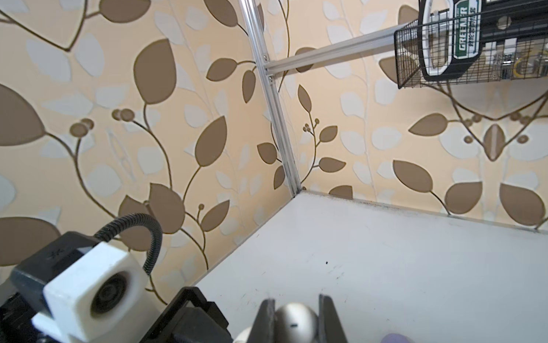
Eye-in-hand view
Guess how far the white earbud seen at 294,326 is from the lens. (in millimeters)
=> Approximately 84 mm.
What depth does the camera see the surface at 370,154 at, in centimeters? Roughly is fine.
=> Roughly 70 cm.
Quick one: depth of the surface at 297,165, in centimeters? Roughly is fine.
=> About 93 cm from the camera.
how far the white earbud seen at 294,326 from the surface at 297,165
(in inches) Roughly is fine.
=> About 33 in.
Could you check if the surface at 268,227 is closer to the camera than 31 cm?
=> no
